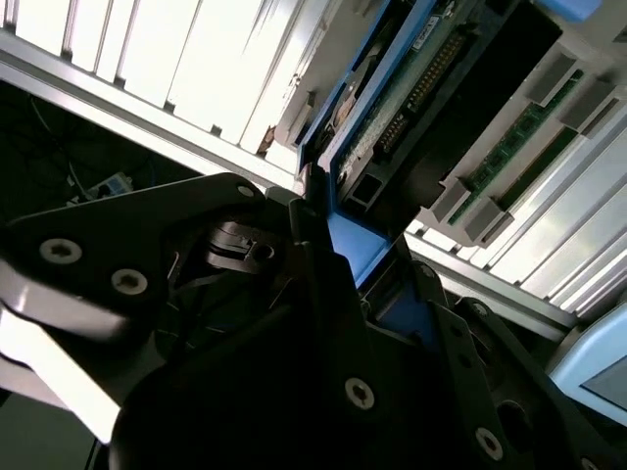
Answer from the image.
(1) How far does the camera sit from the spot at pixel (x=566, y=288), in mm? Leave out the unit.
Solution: 382
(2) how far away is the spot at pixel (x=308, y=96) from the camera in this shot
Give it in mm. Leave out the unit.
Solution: 286
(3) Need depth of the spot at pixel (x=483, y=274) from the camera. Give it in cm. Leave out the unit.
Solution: 37.6
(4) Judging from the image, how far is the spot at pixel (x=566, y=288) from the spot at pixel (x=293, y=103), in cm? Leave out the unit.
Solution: 32.1
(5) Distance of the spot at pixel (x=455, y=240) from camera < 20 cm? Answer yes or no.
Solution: no
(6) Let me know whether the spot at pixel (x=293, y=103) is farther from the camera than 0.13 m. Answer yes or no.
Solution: yes
